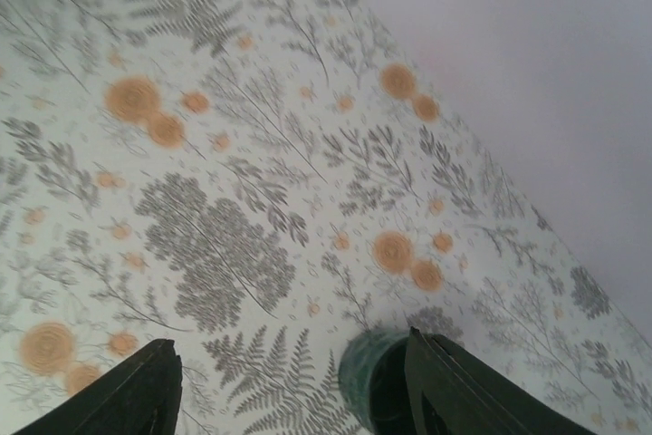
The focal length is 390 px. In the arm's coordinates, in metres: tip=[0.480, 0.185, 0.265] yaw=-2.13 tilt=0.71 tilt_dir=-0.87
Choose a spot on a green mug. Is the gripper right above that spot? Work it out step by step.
Green mug: at (370, 372)
Where the gripper would land: (234, 324)
Error right in the image: about 0.090 m
Error up in the image: about -0.030 m
Image right, in the arm's axes = (cos(yaw), sin(yaw)) = (cos(-2.13), sin(-2.13)) = (-0.531, -0.848)
Image up, in the arm's axes = (-sin(yaw), cos(yaw)) = (0.848, -0.531)
Move = error right * image right + error up * image up = 0.090 * (-0.531, -0.848) + (-0.030) * (0.848, -0.531) = (-0.073, -0.060) m
New position = tip + move = (0.480, 0.185) + (-0.073, -0.060) = (0.407, 0.125) m
Length of the move = sqrt((-0.073)^2 + (-0.060)^2) = 0.094 m
Lined up (within 0.02 m)? 0.094 >= 0.02, so no
